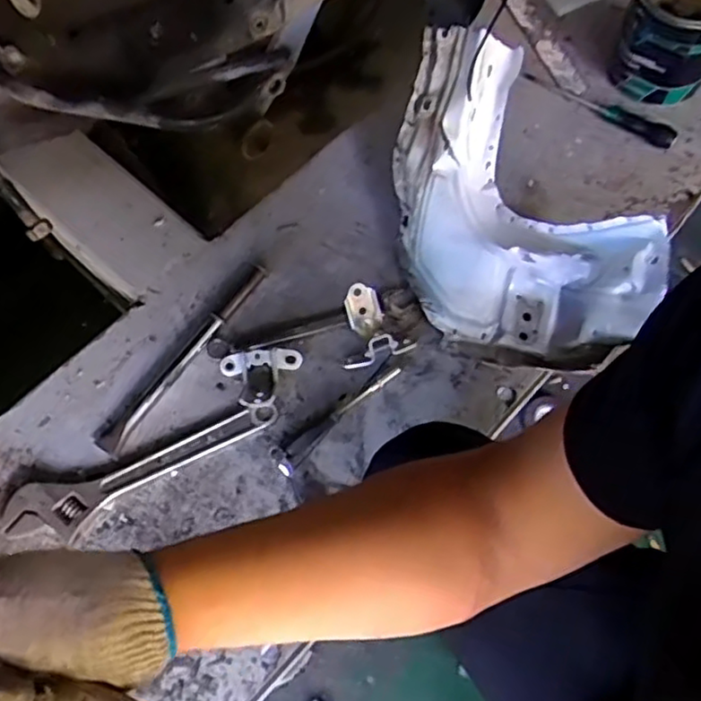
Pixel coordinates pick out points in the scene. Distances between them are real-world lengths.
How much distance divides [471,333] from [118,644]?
674 mm

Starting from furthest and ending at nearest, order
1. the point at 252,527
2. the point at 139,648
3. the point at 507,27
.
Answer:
1. the point at 507,27
2. the point at 252,527
3. the point at 139,648

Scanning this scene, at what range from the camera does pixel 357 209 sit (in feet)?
3.393

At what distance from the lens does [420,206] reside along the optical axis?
38.30 inches

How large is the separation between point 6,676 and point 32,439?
2.064 ft

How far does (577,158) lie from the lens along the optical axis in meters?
1.066

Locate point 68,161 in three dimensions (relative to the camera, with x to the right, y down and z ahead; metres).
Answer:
(-0.434, -0.291, 1.048)

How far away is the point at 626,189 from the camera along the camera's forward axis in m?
1.032

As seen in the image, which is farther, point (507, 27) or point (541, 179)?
point (507, 27)

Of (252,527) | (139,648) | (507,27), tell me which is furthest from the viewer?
(507,27)

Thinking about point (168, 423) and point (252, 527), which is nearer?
point (252, 527)

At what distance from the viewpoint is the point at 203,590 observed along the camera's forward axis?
1.271ft

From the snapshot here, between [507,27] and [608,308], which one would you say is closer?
[608,308]

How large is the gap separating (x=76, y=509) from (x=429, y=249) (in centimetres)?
57.8

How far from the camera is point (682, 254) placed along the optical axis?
155.5 cm

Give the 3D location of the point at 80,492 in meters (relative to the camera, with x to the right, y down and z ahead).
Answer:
(-0.337, 0.177, 0.849)

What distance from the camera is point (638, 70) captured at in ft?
3.474

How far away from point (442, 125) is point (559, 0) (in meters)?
0.405

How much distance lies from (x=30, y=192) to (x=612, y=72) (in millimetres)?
935

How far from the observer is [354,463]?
87.2 centimetres

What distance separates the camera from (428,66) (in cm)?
101.6

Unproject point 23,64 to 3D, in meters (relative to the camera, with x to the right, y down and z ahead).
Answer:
(-0.352, -0.308, 0.734)

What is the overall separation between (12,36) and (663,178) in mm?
901
